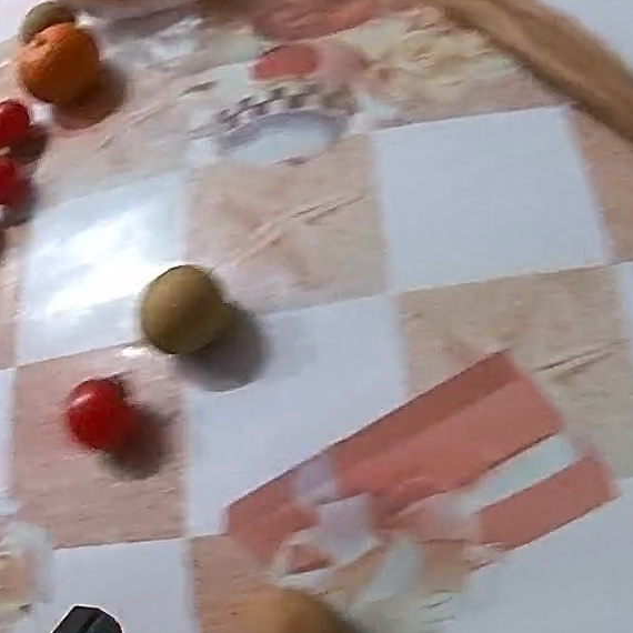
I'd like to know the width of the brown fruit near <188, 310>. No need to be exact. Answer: approximately 25 millimetres
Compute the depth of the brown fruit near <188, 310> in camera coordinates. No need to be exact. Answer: approximately 178 millimetres
